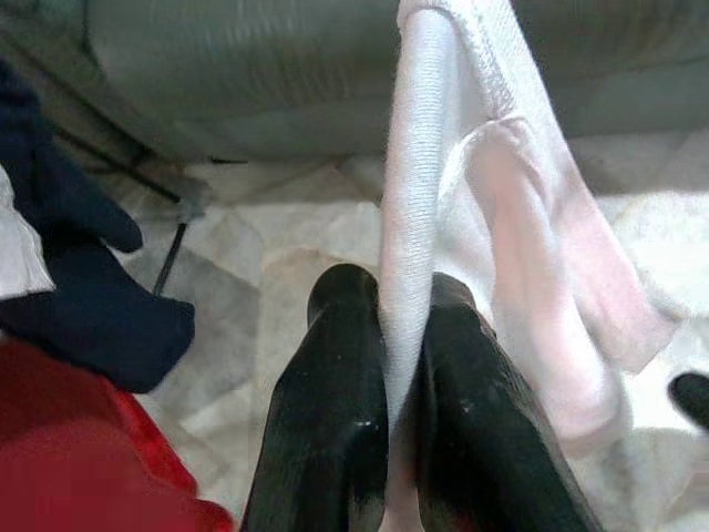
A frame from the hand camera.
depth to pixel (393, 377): 6.7 cm.
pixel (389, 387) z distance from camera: 6.7 cm.
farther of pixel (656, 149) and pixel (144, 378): Pixel (656, 149).
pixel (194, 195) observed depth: 109.9 cm.
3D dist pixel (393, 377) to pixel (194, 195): 112.4 cm.
